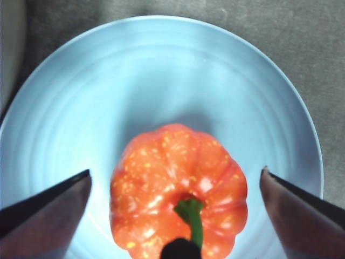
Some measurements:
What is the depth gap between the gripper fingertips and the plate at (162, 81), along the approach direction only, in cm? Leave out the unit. 6.0
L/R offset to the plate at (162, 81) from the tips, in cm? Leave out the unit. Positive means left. 1.0
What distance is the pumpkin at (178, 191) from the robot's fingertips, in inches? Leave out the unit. 0.8
